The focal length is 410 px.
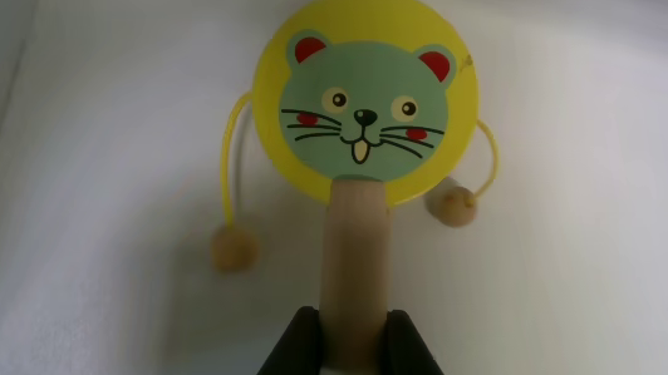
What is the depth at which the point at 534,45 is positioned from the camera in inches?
5.65

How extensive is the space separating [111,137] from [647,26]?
19.5 cm

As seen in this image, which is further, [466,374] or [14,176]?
[466,374]

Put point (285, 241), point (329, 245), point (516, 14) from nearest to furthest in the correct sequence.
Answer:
point (329, 245)
point (285, 241)
point (516, 14)

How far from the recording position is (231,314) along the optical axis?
10.8 cm

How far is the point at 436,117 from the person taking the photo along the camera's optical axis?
0.099 m

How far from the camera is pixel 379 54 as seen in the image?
99mm

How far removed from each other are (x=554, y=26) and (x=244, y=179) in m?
0.124

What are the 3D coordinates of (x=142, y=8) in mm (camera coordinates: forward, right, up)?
(113, -52, 49)

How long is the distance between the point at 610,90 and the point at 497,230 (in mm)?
74

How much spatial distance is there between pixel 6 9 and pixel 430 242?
12.5cm

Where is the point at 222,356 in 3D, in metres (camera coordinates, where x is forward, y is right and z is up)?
(0.106, -0.028, -0.043)

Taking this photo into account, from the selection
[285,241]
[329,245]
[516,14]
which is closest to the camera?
[329,245]

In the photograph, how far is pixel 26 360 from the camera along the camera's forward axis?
0.317 ft

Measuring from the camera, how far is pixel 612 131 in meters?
0.146

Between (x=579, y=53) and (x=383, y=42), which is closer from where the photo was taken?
(x=383, y=42)

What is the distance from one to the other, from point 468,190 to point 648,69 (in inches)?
3.80

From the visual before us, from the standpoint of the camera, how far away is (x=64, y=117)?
10.5cm

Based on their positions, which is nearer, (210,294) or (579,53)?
(210,294)

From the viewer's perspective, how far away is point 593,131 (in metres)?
0.145

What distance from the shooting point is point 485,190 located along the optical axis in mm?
131

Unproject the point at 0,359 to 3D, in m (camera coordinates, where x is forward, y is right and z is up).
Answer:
(0.096, -0.076, -0.039)

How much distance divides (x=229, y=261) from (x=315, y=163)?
3.6cm
